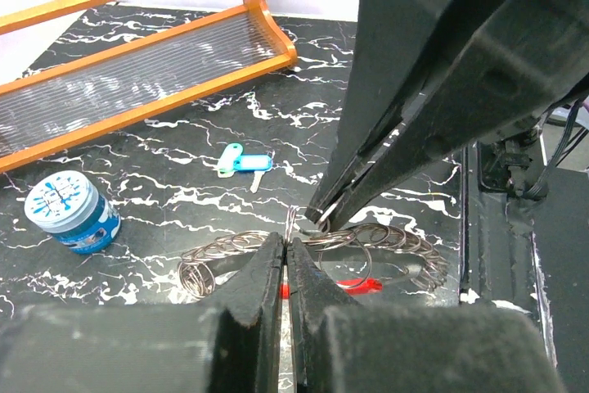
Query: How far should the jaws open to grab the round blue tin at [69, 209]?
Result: The estimated width of the round blue tin at [69, 209] is 60 mm.
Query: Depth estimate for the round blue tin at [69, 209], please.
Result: Measured from the camera, the round blue tin at [69, 209] is 337 mm away.
